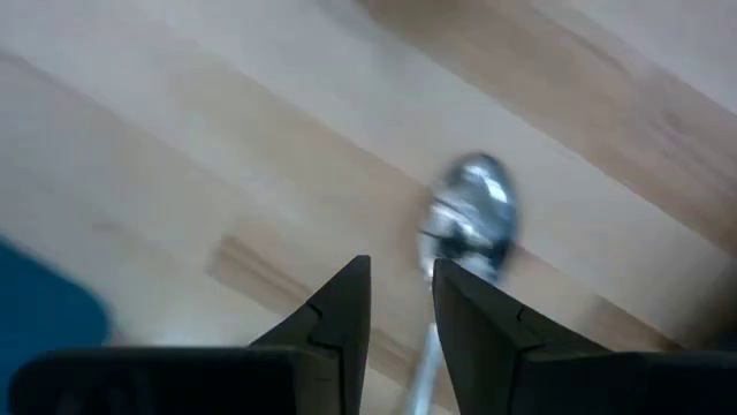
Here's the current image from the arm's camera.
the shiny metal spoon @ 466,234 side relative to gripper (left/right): Right
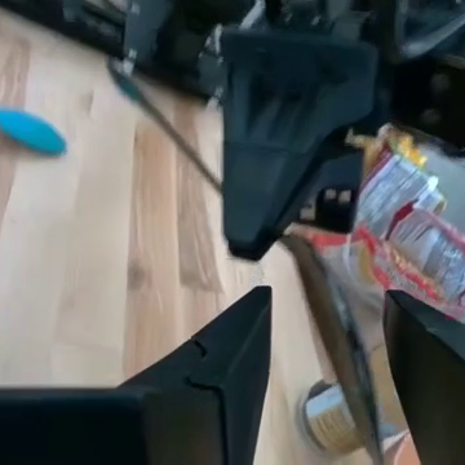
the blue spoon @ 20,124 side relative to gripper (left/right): Left
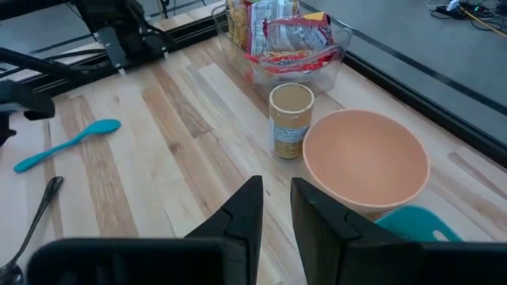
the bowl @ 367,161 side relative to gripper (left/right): Right
